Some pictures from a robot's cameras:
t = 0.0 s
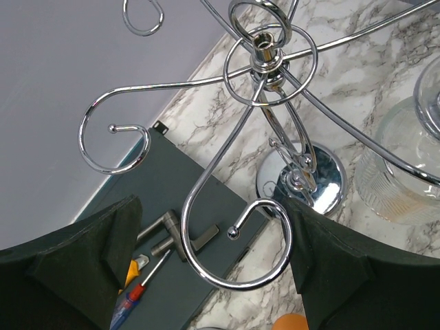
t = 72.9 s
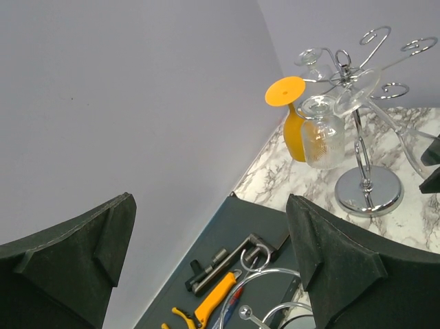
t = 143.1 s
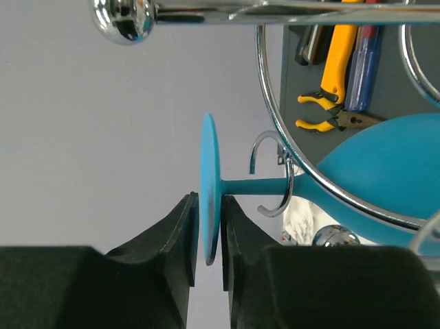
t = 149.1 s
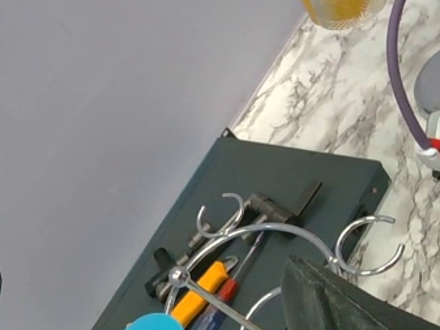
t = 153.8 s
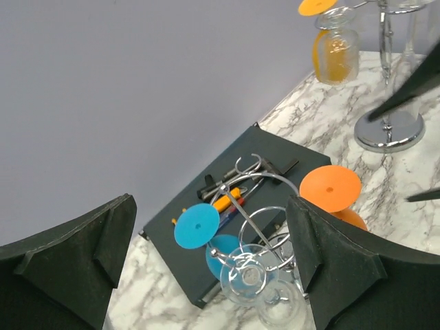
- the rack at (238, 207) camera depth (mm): 366
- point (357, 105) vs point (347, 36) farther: point (357, 105)
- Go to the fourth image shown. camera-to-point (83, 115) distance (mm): 727
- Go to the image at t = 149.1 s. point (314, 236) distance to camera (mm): 599
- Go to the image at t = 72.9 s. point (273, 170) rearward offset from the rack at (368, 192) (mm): 225
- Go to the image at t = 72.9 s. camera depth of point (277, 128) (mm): 1002
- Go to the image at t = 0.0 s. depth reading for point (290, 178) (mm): 440
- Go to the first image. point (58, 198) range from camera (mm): 526
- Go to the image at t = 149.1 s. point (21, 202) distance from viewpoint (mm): 682
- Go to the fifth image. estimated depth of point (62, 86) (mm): 565
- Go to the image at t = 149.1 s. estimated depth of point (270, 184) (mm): 705
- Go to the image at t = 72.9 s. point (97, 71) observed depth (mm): 546
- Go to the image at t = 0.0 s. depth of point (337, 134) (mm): 458
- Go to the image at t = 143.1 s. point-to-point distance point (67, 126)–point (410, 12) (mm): 487
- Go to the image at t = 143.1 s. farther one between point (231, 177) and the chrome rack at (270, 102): point (231, 177)
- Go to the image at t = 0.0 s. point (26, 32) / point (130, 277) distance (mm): 380
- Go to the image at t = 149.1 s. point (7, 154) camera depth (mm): 662
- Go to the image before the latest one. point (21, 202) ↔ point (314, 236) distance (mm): 392
